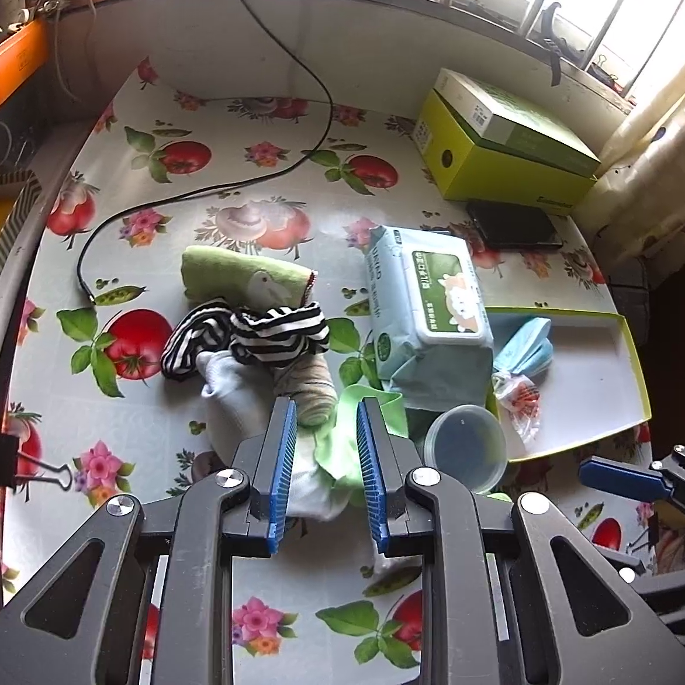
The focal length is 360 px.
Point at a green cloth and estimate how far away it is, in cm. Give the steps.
Position in the image: (213, 272)
Edge pixels: (181, 271), (311, 287)
Size in the image = √((311 − 181)² + (287 − 271)²) = 131 px
True size ≈ 10.8 cm
Depth = focal length × true size ÷ size in the image = 360 × 10.8 ÷ 131 = 29.7 cm
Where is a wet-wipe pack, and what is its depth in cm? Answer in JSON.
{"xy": [433, 340], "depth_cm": 26.5}
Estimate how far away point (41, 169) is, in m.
0.37
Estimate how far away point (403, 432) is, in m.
0.27
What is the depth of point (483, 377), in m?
0.28
